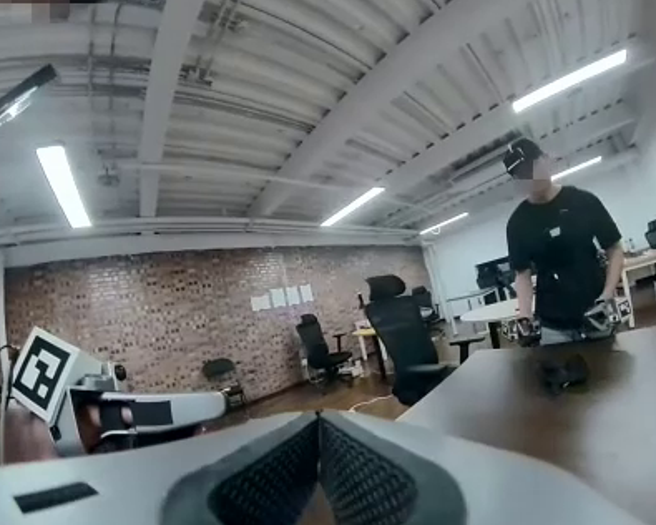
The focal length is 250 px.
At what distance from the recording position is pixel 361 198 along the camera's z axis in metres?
3.22

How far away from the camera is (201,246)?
349.4 cm

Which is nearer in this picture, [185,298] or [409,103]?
[409,103]

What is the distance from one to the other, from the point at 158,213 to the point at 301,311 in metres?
2.79

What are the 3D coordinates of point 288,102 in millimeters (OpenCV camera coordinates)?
(-359, -1519, 2166)

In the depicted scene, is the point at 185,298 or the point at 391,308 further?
the point at 185,298

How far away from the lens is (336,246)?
524.1cm

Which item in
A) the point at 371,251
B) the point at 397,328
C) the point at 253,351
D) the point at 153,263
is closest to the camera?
the point at 397,328

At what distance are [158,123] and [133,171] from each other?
3.905 feet

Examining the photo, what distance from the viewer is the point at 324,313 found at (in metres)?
4.54

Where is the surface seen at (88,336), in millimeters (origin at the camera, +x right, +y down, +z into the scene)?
(-2921, 838, 2231)

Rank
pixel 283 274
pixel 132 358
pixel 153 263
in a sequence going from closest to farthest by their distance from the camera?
pixel 132 358 < pixel 153 263 < pixel 283 274

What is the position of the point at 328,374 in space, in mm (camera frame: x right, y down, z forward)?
(11, 1793, 3762)

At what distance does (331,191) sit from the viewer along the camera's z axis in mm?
4081

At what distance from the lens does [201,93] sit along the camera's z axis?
178.4cm

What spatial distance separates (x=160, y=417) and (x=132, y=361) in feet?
11.37

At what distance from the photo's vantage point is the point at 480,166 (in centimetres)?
358.3

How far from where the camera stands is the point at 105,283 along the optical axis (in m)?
2.54

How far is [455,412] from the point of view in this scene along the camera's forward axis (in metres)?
0.57

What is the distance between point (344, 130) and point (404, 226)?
3.98 metres

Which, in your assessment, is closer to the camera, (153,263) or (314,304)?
(153,263)

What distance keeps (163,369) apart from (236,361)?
102.7cm

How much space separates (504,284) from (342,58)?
5.55 m
